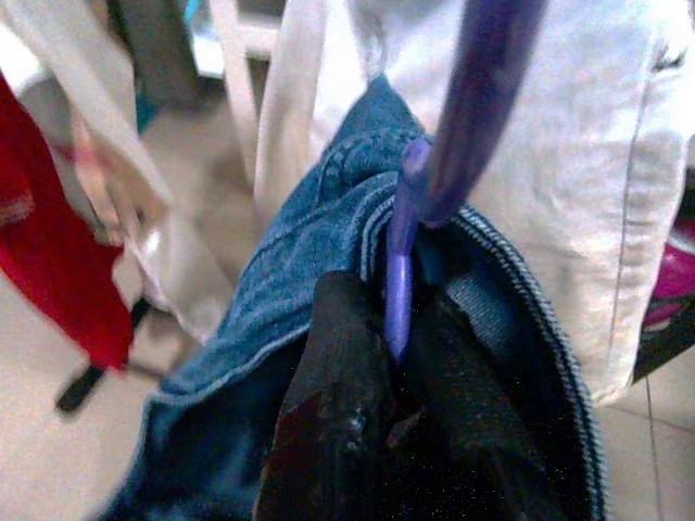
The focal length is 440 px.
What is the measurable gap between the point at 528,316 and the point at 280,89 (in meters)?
0.398

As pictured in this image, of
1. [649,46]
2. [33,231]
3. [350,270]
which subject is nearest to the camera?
[350,270]

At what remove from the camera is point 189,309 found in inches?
22.33

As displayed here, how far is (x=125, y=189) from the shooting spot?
0.340 m

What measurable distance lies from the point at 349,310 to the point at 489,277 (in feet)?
0.084

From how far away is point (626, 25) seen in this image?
16.9 centimetres

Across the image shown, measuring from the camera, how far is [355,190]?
112 millimetres

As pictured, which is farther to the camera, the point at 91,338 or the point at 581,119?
the point at 91,338

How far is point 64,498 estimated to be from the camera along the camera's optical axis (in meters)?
0.735

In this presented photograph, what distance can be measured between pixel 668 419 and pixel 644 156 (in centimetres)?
90.5

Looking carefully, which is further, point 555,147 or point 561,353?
point 555,147

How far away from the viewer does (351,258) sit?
3.90 inches

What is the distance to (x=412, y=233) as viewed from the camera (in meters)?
0.078

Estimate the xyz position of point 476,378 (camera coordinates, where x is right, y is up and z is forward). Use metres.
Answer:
(0.018, -0.018, 0.063)

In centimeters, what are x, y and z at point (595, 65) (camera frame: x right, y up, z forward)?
(10.3, 7.9, 18.2)

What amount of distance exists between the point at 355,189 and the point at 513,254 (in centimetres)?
5.0

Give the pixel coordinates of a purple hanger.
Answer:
[434, 185]

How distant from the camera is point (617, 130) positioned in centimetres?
18.5
